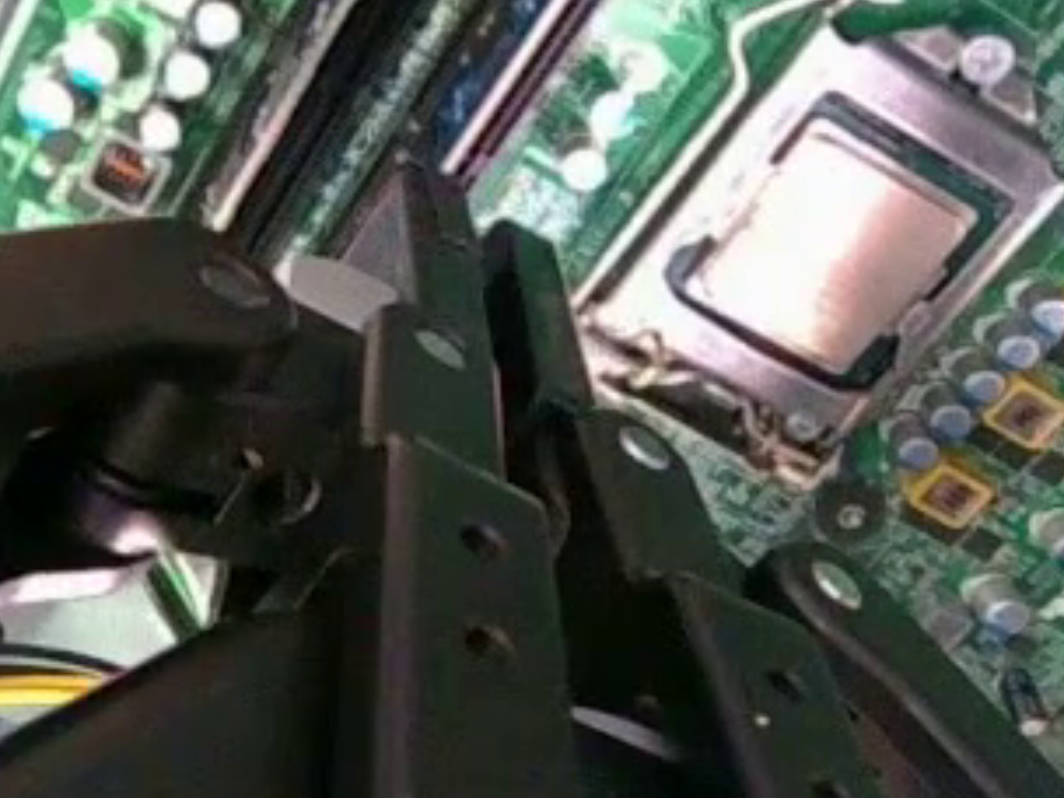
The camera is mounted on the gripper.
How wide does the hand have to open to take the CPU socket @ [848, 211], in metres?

~0.064 metres

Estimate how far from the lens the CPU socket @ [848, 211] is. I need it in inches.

~7.9 inches

